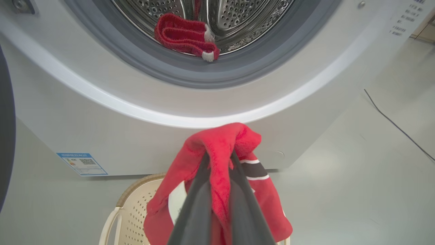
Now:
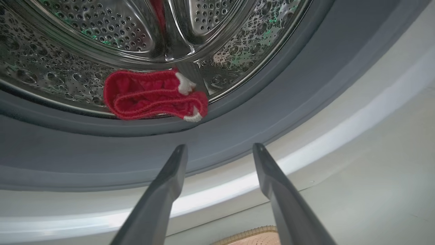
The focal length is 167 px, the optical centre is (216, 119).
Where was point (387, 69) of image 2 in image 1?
[329, 37]
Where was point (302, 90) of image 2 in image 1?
[279, 37]
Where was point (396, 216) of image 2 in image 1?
[354, 209]
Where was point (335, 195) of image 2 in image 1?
[305, 179]
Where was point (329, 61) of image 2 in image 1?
[294, 21]
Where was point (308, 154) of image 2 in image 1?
[281, 97]
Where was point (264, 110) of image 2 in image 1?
[258, 50]
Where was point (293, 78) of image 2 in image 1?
[277, 33]
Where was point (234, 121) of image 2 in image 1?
[239, 57]
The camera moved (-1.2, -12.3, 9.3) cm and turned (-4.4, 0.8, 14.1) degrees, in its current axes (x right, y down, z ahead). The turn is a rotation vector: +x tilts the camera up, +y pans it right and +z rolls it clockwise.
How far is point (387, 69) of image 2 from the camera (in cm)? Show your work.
Same point in image 1: (329, 37)
Lens distortion: too large to triangulate
Depth ≈ 11.8 cm
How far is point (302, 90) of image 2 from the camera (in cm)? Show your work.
Same point in image 1: (279, 37)
Lens distortion: small
Corrected for the turn = (279, 37) rotated by (4.4, -0.8, -14.1) degrees = (255, 8)
Disparity in y = 8 - 90 = -82 px
Pixels from centre = 8 - 119 = -111 px
Depth = (focal length × move down - pixels from centre × move ahead) / disparity = (167 × (-12.3) - (-111) × 9.3) / (-82) = (-2054.1 - (-1032.3)) / (-82) = -1021.8 / (-82) = 12.5 cm
